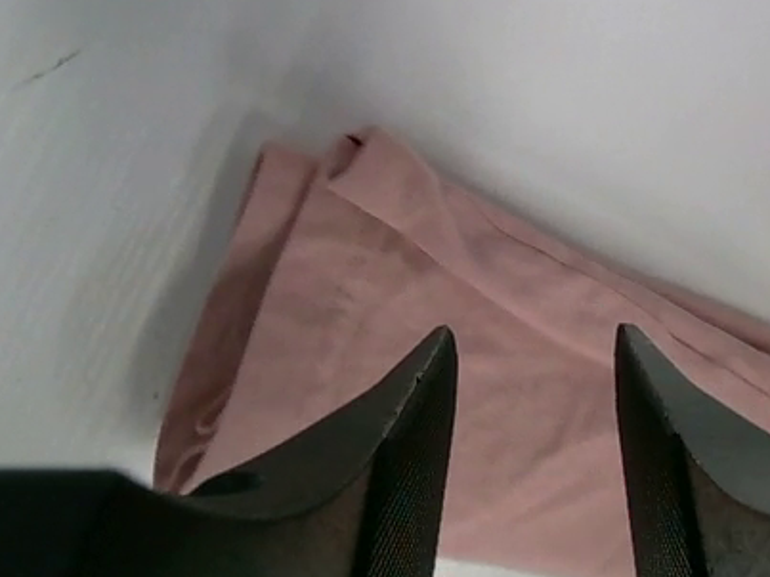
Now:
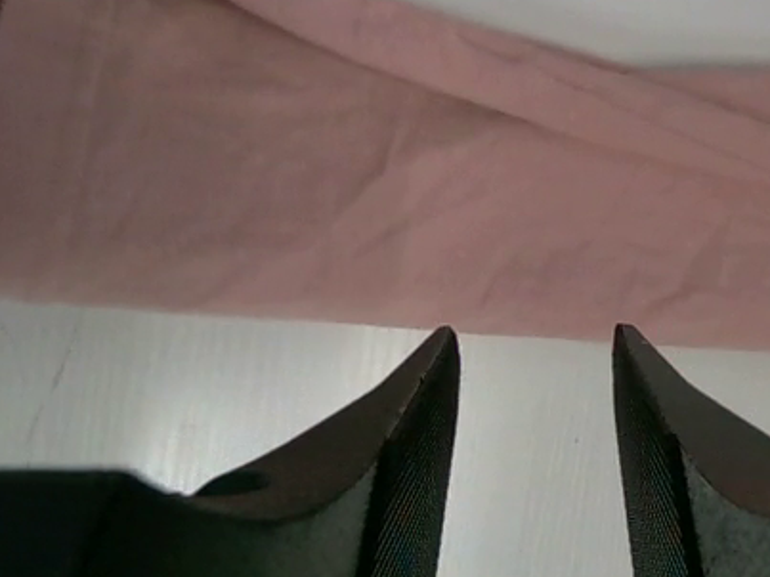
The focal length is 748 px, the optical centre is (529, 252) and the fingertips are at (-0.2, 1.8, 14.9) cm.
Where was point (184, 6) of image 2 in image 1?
[432, 268]
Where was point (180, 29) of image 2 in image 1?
[421, 289]
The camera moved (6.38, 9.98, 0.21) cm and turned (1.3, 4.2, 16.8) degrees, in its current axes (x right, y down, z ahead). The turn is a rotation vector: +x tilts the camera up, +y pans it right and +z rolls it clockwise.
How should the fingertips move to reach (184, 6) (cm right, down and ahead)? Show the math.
In image 1: (432, 268)
Lens distortion: small
With the camera's turn undone = (432, 268) rotated by (-1.3, -4.2, -16.8) degrees = (388, 321)
Parallax in y = 321 - 6 = 315 px
Pixels from centre = 321 - 252 = 69 px
Depth = (focal length × move down - pixels from centre × move ahead) / parallax = (748 × 9.98 - 69 × 0.21) / 315 = (7465.04 - 14.49) / 315 = 7450.55 / 315 = 23.7 cm
Right of the camera = (x - centre x) × depth / focal length = (184 - 529) × 23.7 / 748 = -10.9 cm
Down from the camera = (y - centre y) × depth / focal length = (6 - 252) × 23.7 / 748 = -7.8 cm
Offset = (right, down, depth) - fingertips = (-10.9, -7.8, 23.7) - (-0.2, 1.8, 14.9) = (-10.7, -9.6, 8.8) cm
Would closing now pinch that exact spot? no
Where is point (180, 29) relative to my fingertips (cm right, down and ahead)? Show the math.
In image 1: (421, 289)
Lens distortion: small
With the camera's turn undone = (421, 289) rotated by (-1.3, -4.2, -16.8) degrees = (383, 345)
Parallax in y = 345 - 29 = 316 px
Pixels from centre = 345 - 252 = 93 px
Depth = (focal length × move down - pixels from centre × move ahead) / parallax = (748 × 9.98 - 93 × 0.21) / 316 = (7465.04 - 19.53) / 316 = 7445.51 / 316 = 23.6 cm
Right of the camera = (x - centre x) × depth / focal length = (180 - 529) × 23.6 / 748 = -11.0 cm
Down from the camera = (y - centre y) × depth / focal length = (29 - 252) × 23.6 / 748 = -7.0 cm
Offset = (right, down, depth) - fingertips = (-11.0, -7.0, 23.6) - (-0.2, 1.8, 14.9) = (-10.8, -8.8, 8.7) cm
Would closing now pinch that exact spot? no
